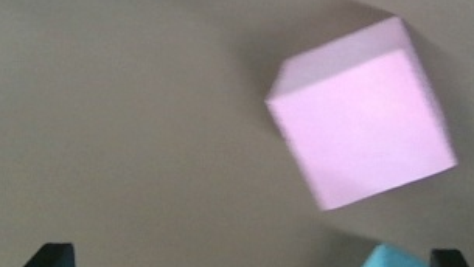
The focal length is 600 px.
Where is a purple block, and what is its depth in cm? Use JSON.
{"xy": [353, 106], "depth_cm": 26.2}
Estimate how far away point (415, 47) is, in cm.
31.3
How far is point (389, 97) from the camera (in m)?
0.26
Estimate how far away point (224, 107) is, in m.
0.34
